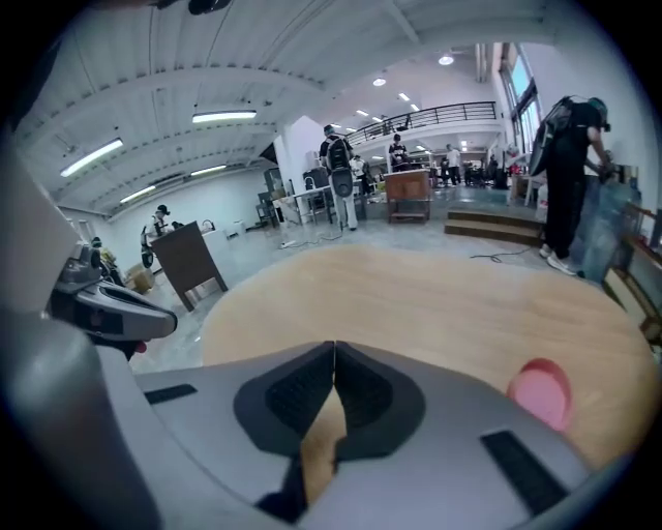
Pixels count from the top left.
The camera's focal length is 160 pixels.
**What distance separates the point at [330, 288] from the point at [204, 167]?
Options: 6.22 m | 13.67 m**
6.22 m

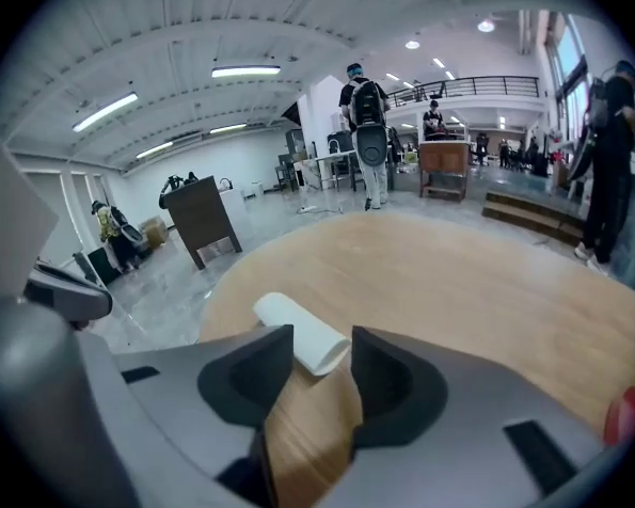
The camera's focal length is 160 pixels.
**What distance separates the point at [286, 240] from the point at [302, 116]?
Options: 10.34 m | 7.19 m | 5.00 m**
5.00 m

